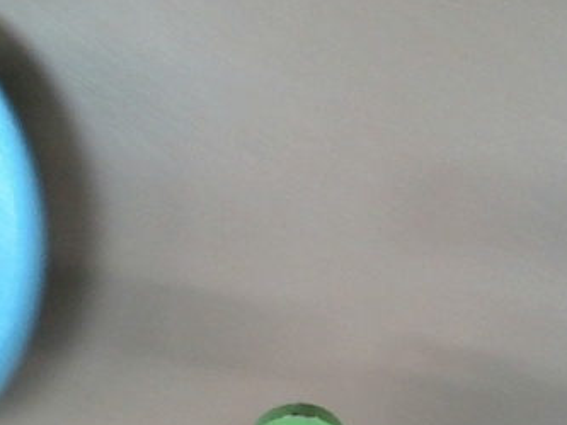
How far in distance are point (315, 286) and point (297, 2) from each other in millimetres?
105

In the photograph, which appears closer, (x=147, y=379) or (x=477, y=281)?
(x=477, y=281)

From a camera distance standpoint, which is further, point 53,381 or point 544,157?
point 53,381

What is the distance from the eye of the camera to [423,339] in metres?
0.247

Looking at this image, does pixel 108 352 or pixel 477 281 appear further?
pixel 108 352

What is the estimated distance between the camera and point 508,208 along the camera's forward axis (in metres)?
0.238

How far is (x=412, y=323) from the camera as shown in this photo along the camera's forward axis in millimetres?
247

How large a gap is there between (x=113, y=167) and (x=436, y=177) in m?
0.123

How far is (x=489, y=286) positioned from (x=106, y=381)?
158mm

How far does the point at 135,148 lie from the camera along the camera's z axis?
259 mm

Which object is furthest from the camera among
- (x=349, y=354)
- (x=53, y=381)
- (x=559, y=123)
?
(x=53, y=381)

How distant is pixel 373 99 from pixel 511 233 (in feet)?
0.231

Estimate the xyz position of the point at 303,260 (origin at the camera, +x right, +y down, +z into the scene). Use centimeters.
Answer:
(0.8, 1.9, 25.2)

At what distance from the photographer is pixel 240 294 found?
0.258 metres

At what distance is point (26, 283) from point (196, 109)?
0.291 ft

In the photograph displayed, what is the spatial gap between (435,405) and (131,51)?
7.00 inches

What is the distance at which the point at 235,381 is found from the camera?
261 millimetres

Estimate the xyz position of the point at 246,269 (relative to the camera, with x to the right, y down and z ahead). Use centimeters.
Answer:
(-1.4, 2.2, 25.6)

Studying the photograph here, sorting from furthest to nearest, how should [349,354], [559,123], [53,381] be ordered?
[53,381]
[349,354]
[559,123]

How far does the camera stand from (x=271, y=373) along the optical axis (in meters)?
0.259

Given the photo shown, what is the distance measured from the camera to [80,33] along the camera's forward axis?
0.258 metres

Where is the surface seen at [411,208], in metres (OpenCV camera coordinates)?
(0.047, -0.001, 0.244)

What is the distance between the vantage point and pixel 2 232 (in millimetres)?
259
